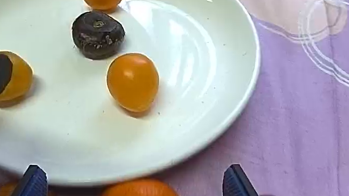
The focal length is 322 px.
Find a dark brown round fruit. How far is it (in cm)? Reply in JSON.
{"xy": [98, 34], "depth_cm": 24.7}
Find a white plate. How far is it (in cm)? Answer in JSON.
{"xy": [202, 25], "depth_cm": 27.6}
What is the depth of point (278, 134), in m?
0.213
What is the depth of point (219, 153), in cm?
20.6
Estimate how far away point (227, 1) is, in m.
0.267
